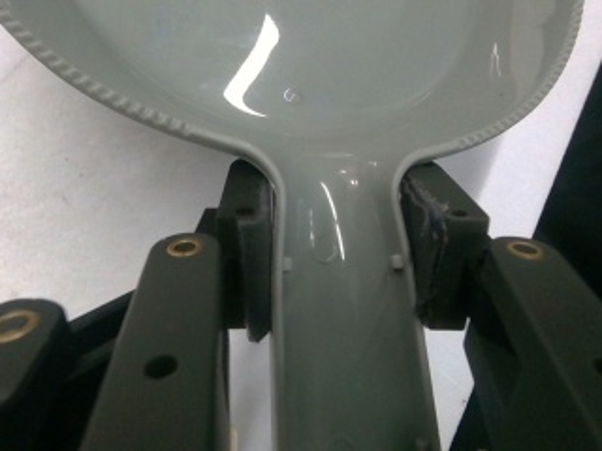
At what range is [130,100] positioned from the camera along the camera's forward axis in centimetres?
9.4

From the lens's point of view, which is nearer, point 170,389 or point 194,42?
point 170,389

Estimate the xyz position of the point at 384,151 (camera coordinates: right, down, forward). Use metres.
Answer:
(0.023, -0.021, 0.113)

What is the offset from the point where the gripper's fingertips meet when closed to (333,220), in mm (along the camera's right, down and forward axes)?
(2, 3, -6)

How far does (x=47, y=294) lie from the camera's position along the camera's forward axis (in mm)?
129

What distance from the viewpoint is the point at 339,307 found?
9.4cm

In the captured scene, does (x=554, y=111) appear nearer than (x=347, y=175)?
No

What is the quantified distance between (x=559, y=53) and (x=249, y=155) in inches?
4.07

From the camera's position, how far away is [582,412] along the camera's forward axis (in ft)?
0.160

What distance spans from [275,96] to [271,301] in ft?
0.244

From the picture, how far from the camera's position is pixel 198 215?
14.3 centimetres

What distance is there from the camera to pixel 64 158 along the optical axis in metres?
0.140

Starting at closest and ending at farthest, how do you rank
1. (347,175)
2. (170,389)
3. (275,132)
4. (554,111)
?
(170,389)
(347,175)
(275,132)
(554,111)

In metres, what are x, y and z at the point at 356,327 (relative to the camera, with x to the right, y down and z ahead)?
(0.012, 0.023, 0.092)

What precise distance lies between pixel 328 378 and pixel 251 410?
0.182 ft

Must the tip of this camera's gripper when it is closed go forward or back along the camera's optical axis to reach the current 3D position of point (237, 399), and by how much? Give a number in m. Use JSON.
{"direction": "forward", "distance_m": 0.024}

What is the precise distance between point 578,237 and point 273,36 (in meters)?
0.254

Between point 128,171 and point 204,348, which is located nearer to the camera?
point 204,348

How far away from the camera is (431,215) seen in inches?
3.43

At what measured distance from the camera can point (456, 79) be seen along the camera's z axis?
0.141 meters

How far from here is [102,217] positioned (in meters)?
0.137

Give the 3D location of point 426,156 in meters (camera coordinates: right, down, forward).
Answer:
(0.033, -0.018, 0.107)

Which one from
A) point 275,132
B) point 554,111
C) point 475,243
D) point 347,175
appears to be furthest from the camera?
point 554,111

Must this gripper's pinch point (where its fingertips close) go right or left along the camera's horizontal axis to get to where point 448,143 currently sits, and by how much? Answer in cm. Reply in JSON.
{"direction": "right", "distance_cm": 3.4}

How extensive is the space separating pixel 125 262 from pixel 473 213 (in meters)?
0.108

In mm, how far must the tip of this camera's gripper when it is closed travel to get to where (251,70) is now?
59

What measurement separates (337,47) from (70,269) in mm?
116
